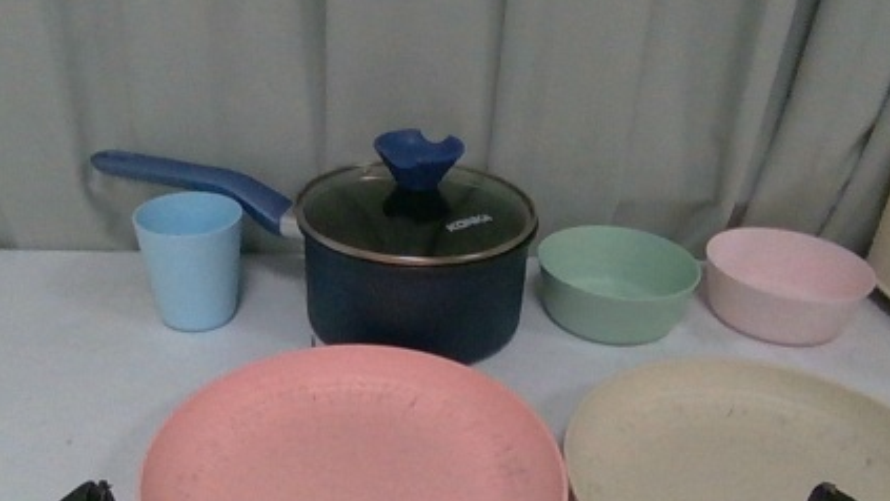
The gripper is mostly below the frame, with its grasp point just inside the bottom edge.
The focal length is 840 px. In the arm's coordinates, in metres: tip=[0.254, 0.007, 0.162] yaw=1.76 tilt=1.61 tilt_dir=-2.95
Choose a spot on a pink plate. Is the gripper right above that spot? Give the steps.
Pink plate: at (352, 491)
Spot straight below the gripper: below the picture
Offset right in the picture ≈ -0.008 m
Offset up in the picture ≈ 0.290 m
Picture right, in the arm's axes = (cos(yaw), sin(yaw)) = (cos(1.76), sin(1.76)) = (-0.188, 0.982)
Picture up, in the arm's axes = (-sin(yaw), cos(yaw)) = (-0.982, -0.188)
Move = offset right * picture right + offset up * picture up = -0.008 * (-0.188, 0.982) + 0.290 * (-0.982, -0.188) = (-0.283, -0.062) m
Goal = tip + move = (0.254, 0.007) + (-0.283, -0.062) = (-0.029, -0.055) m
Length of the move = sqrt((-0.283)^2 + (-0.062)^2) = 0.290 m
Lined up (within 0.02 m)? 0.290 >= 0.02, so no
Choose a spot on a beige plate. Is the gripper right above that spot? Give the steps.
Beige plate: at (769, 491)
Spot straight below the gripper: below the picture
Offset right in the picture ≈ 0.227 m
Offset up in the picture ≈ 0.290 m
Picture right, in the arm's axes = (cos(yaw), sin(yaw)) = (cos(1.76), sin(1.76)) = (-0.188, 0.982)
Picture up, in the arm's axes = (-sin(yaw), cos(yaw)) = (-0.982, -0.188)
Move = offset right * picture right + offset up * picture up = 0.227 * (-0.188, 0.982) + 0.290 * (-0.982, -0.188) = (-0.327, 0.168) m
Goal = tip + move = (0.254, 0.007) + (-0.327, 0.168) = (-0.073, 0.175) m
Length of the move = sqrt((-0.327)^2 + 0.168^2) = 0.368 m
Lined up (within 0.02 m)? 0.368 >= 0.02, so no
